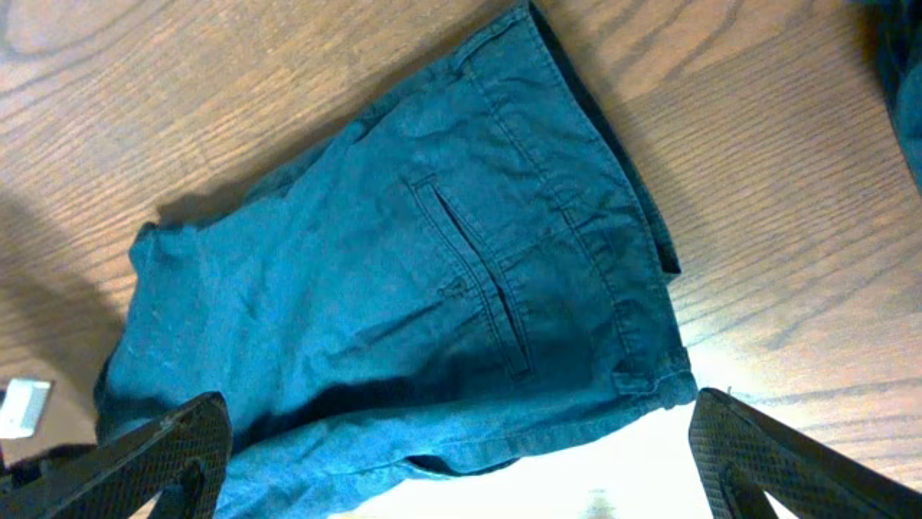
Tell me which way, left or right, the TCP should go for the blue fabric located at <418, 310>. Left
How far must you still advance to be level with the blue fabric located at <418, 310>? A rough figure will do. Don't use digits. Twenty-two centimetres
